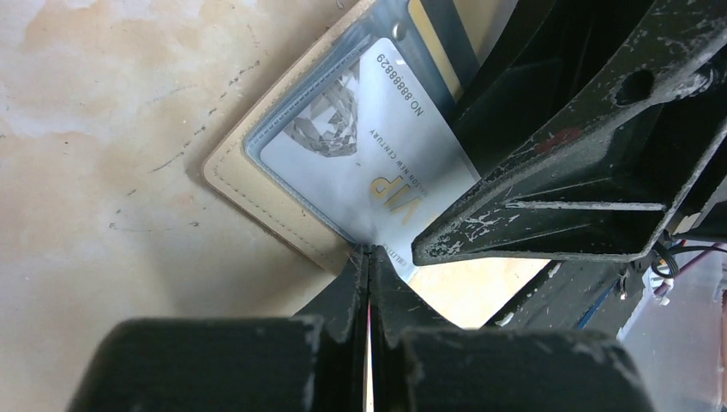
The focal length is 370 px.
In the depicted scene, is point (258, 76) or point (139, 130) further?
point (258, 76)

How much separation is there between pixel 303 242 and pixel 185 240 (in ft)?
0.128

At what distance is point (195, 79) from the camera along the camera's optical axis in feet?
0.367

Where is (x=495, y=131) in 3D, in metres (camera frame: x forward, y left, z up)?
(0.144, -0.049, 0.029)

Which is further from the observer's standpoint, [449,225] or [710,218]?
[710,218]

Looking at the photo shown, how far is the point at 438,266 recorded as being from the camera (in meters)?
0.187

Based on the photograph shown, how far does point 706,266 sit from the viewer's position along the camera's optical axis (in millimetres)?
549

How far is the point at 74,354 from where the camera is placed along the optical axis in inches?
3.85

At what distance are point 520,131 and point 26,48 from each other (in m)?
0.154

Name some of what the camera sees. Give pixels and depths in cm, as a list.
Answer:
- white card (360, 164): 13.1 cm
- card holder (257, 184): 12.0 cm

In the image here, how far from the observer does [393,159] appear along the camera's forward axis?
0.134 metres

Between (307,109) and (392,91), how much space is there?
0.029 m

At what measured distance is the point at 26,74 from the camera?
89 mm

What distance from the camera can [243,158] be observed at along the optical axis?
116 mm

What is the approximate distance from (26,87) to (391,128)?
9.9 cm

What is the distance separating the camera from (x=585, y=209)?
0.417ft

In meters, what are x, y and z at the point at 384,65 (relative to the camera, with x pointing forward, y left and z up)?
(0.120, -0.005, 0.046)

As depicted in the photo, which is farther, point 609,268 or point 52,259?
point 609,268
